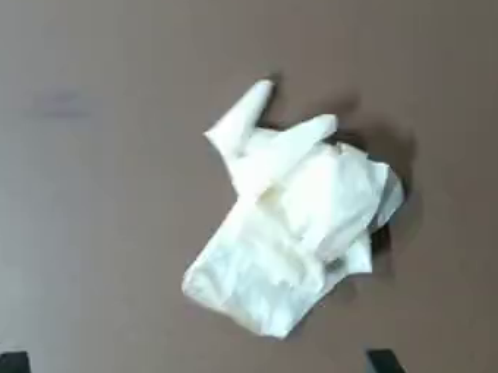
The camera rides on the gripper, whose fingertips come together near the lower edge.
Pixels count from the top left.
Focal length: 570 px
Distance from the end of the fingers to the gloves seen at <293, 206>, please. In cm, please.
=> around 22.1 centimeters
